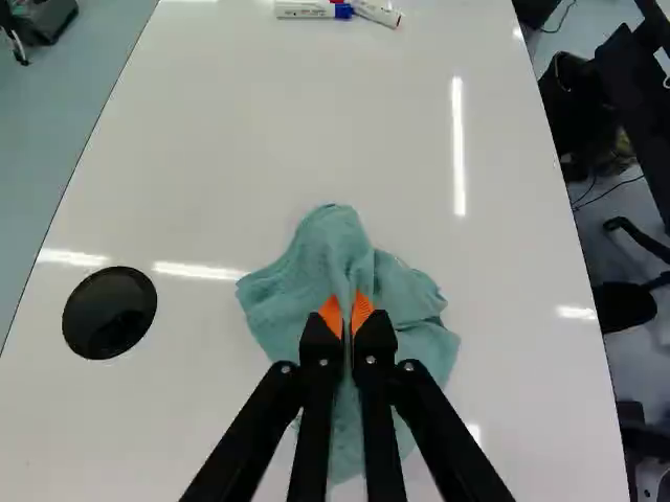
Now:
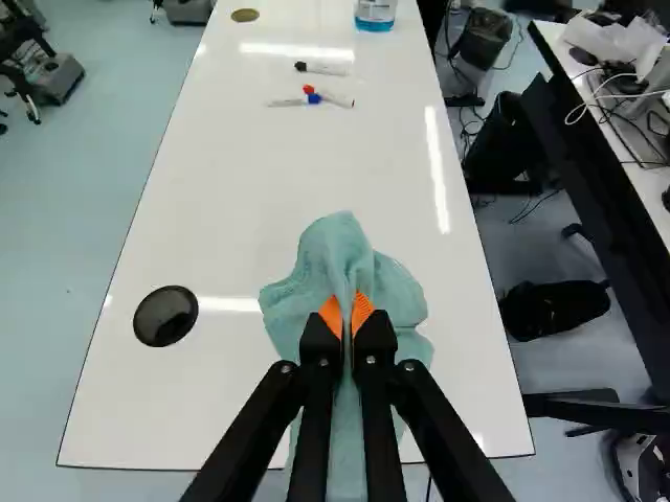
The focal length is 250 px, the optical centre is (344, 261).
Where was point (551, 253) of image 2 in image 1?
[589, 248]
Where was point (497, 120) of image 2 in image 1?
[552, 86]
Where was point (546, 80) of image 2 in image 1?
[632, 29]
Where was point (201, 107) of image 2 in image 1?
[186, 15]
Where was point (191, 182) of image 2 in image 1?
[161, 116]
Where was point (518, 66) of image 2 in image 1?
[572, 29]
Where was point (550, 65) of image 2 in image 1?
[641, 8]
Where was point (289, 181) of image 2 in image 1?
[302, 123]
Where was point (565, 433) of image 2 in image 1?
hidden
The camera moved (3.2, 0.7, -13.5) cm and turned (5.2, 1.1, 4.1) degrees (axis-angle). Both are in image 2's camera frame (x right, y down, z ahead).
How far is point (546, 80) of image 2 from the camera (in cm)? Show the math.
Match in image 1: (632, 29)
Lens distortion: too large to triangulate
Depth ≈ 76.5 cm
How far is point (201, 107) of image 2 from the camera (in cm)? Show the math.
Match in image 1: (186, 15)
Lens distortion: too large to triangulate
Depth ≈ 53.4 cm
